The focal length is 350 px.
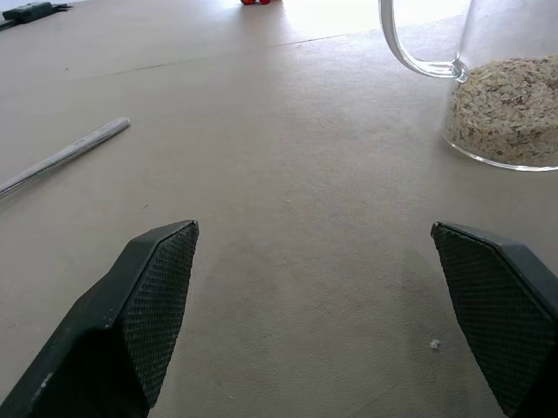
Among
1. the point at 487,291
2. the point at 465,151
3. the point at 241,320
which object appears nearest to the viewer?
the point at 487,291

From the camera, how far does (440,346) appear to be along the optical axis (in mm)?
93

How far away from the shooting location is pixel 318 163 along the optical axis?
0.159 metres

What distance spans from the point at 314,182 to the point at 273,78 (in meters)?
0.117

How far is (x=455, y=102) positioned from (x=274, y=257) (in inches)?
4.14

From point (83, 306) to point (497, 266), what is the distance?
0.262ft

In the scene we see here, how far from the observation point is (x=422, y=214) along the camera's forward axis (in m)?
0.129

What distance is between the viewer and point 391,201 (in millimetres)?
136

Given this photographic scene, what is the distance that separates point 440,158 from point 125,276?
139mm

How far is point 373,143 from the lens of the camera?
16.7 centimetres

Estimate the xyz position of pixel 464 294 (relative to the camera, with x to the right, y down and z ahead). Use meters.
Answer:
(0.044, 0.020, 0.083)

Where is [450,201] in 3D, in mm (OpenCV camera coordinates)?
(65, -4, 133)

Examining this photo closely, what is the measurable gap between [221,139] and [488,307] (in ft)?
0.478

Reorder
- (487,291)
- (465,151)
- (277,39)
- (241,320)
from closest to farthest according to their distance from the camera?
1. (487,291)
2. (241,320)
3. (465,151)
4. (277,39)

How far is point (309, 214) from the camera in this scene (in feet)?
0.445

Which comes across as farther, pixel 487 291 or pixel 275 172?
pixel 275 172

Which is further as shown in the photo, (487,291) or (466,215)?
(466,215)

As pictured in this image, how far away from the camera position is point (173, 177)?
0.163 metres

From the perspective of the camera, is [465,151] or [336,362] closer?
[336,362]

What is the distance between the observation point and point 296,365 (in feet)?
0.309

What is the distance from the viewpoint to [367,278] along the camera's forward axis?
0.111 m

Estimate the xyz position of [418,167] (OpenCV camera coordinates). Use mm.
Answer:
(59, -19, 151)

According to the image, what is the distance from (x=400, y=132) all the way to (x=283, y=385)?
0.131 meters
